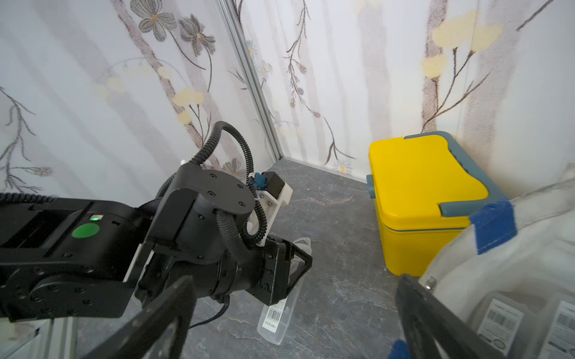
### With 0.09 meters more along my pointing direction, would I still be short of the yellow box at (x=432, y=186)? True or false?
True

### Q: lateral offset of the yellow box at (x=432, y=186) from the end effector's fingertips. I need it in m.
My estimate is 0.217 meters to the right.

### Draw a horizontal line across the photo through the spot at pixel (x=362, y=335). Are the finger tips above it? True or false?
True.

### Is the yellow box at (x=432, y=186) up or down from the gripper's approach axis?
The gripper should go down.

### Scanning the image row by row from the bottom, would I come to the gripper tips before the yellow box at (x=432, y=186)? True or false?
True.

